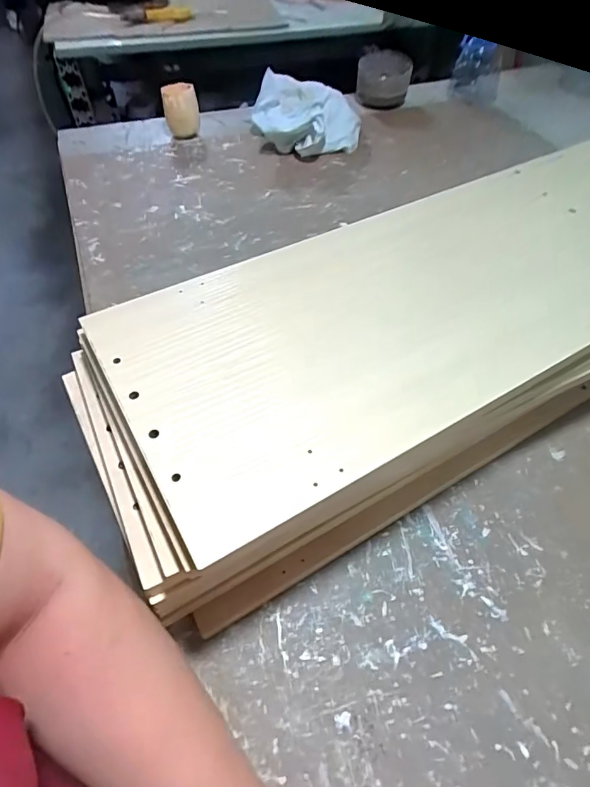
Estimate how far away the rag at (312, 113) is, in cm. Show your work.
Edges: (253, 106), (359, 136)
Actual size ≈ 18.8 cm
Size in the image = sqrt((359 - 253)^2 + (136 - 106)^2) = 110 px
Focal length ≈ 460 px
Depth = focal length * actual size / size in the image = 460 * 18.8 / 110 = 78.6 cm
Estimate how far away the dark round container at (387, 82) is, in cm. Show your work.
Edges: (384, 49), (384, 109)
Actual size ≈ 11.4 cm
Size in the image = 109 - 49 = 60 px
Depth = focal length * actual size / size in the image = 460 * 11.4 / 60 = 87.4 cm
